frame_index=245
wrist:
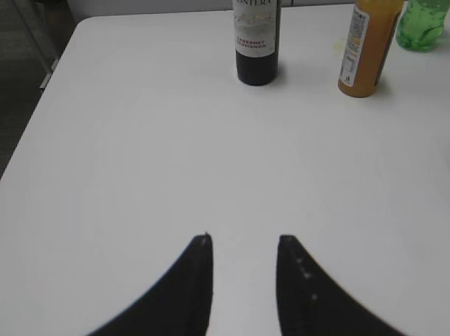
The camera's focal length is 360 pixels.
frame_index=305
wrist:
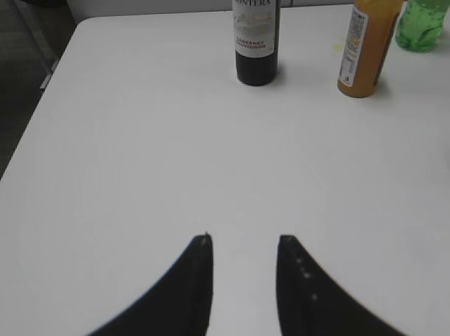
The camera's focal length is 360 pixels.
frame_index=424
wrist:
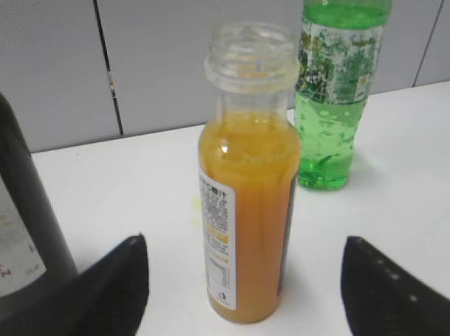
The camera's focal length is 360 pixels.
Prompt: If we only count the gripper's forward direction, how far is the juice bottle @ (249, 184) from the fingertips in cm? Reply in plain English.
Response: Roughly 5.5 cm ahead of the tips.

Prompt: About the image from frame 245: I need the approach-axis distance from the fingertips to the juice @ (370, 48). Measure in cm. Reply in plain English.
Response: About 35.8 cm.

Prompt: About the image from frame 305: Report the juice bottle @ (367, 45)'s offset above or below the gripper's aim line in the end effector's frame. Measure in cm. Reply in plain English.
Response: Around 5.5 cm up, I think.

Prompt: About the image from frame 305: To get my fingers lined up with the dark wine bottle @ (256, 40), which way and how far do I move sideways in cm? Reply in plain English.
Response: Something like 1.9 cm right.

